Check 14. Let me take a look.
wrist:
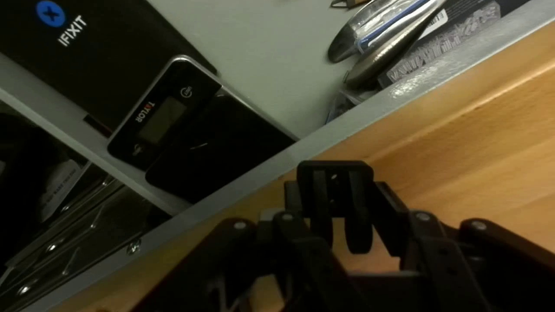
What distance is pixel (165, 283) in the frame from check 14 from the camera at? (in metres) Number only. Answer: 0.09
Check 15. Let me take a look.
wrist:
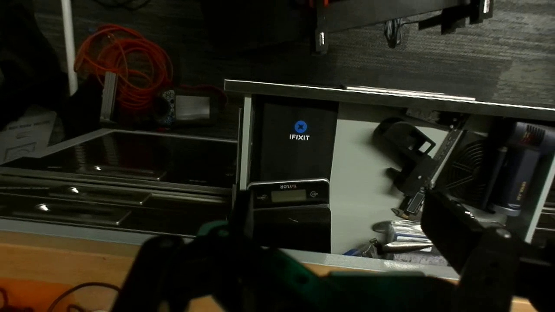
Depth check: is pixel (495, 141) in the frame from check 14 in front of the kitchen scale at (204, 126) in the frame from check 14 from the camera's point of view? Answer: yes
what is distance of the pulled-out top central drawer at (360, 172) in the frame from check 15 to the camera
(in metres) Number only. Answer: 0.59
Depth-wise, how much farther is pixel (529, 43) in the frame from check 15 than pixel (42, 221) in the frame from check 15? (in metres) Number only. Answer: 0.65
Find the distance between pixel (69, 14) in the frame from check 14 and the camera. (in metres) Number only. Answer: 0.27
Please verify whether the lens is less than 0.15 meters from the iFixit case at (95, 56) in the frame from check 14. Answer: no
